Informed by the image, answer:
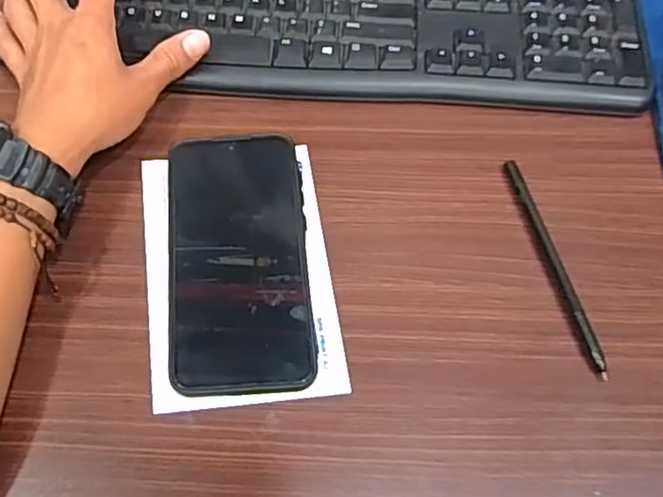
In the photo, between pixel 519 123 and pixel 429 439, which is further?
pixel 519 123

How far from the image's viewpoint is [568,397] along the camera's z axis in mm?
354

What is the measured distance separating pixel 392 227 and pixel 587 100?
0.512 ft

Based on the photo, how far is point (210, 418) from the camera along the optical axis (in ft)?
1.065

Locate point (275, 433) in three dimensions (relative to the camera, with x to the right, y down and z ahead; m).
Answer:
(-0.030, 0.099, 0.326)

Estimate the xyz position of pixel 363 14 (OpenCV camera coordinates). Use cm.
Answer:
(2.0, -16.1, 44.1)

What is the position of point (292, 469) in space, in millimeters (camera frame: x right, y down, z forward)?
(-21, 115, 318)

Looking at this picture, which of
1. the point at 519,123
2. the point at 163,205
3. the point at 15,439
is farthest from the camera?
the point at 519,123

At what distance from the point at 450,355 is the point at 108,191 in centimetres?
22.8

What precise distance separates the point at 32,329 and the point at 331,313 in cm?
17.2

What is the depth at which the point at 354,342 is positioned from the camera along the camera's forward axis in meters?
0.351

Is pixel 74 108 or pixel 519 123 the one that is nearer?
pixel 74 108

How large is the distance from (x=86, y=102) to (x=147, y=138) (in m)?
0.063

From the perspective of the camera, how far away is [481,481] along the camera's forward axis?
327 millimetres

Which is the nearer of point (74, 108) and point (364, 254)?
point (74, 108)

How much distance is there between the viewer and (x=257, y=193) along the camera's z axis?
14.72 inches

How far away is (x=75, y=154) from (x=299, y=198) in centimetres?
13.2

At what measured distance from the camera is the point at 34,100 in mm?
337

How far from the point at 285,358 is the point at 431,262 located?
4.33 inches

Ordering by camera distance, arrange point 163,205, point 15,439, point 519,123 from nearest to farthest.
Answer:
point 15,439 → point 163,205 → point 519,123

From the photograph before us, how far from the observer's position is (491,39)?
439mm

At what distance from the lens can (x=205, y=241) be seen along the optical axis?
1.169ft

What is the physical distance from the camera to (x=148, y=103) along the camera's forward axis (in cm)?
38.3
